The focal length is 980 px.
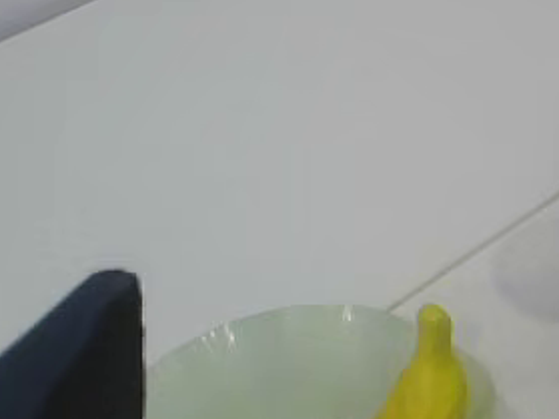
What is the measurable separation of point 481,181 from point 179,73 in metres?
0.316

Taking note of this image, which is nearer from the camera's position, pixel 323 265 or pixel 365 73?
pixel 323 265

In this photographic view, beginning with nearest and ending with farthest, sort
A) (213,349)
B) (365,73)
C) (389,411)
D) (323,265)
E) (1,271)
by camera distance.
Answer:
(389,411)
(213,349)
(323,265)
(1,271)
(365,73)

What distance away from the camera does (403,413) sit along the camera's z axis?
0.478 m

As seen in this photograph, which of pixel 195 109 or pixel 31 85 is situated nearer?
pixel 195 109

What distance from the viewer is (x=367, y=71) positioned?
80.5 centimetres

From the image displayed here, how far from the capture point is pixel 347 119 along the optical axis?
29.95 inches

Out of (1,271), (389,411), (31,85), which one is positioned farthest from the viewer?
(31,85)

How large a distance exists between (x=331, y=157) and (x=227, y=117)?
0.111m

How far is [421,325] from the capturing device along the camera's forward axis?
46.5 cm

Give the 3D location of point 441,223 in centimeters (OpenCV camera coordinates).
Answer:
(10.7, 1.0, 64.9)

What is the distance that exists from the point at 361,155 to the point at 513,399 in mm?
242

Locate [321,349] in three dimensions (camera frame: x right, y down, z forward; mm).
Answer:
(23, 73, 535)

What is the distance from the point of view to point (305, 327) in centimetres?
53.8

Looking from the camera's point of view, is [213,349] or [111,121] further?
[111,121]

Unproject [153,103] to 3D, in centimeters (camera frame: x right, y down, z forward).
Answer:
(-10.7, -9.0, 83.9)

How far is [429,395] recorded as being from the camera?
1.553 feet

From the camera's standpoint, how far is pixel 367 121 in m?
0.753

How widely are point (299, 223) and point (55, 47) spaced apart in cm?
39.2

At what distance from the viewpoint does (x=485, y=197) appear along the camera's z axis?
25.97 inches

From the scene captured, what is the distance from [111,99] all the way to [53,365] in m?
0.777

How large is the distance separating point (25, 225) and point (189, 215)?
127mm

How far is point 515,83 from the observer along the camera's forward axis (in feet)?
2.451
